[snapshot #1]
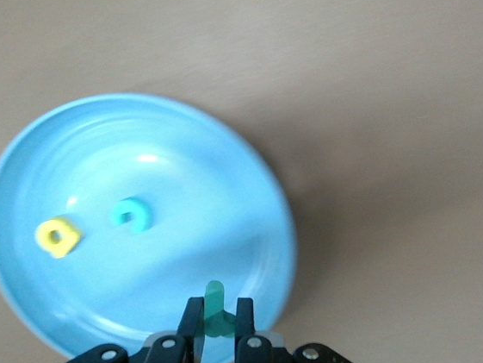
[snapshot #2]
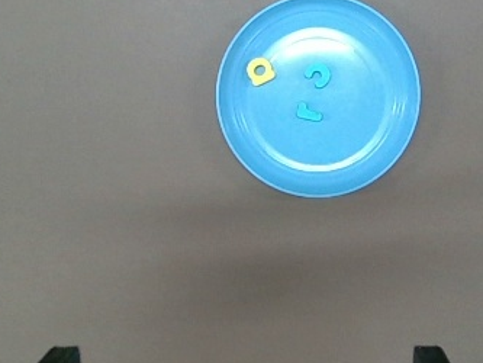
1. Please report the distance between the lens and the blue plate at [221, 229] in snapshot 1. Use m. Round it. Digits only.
0.22
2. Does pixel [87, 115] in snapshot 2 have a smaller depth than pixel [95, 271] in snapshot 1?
no
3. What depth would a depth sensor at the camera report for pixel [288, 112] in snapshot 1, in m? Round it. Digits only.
0.21
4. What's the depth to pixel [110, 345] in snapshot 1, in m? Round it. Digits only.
0.11
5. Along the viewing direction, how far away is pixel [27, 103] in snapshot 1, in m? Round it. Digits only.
0.21
